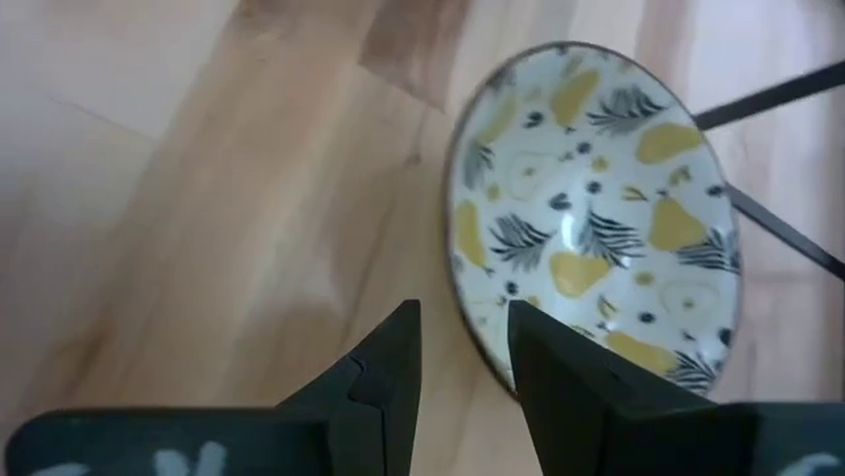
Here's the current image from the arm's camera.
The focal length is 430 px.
| the patterned cream-white ceramic bowl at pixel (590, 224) depth estimate | 7.0 inches |
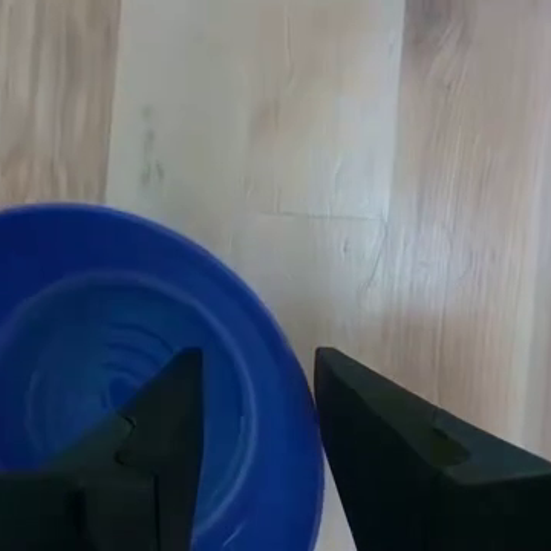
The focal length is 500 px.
| the glossy blue mini bowl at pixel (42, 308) depth estimate | 6.1 inches |
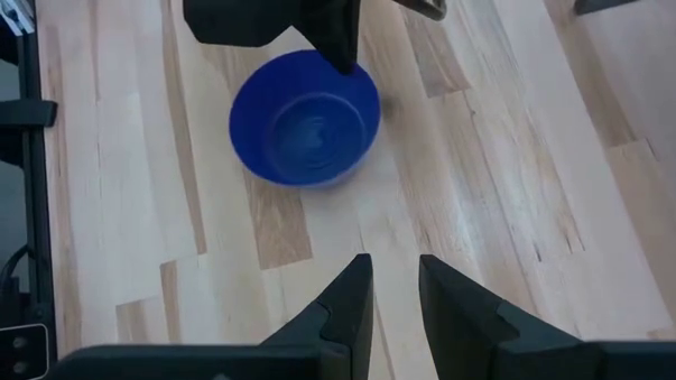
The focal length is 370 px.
| the blue mini bowl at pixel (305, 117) depth estimate | 12.6 inches |
